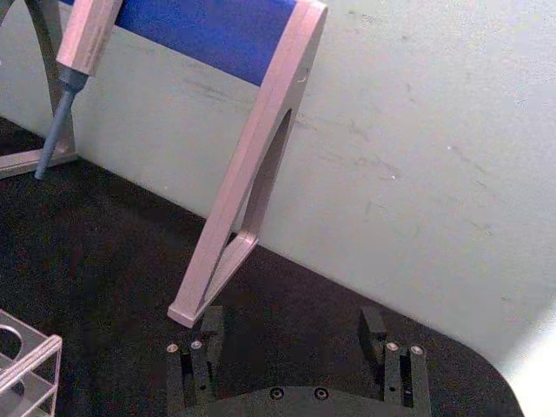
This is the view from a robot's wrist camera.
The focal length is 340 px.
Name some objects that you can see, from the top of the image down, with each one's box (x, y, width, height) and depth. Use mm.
pink metal stand: [0, 0, 77, 179], 349 mm
pink metal stand: [168, 1, 159, 327], 268 mm

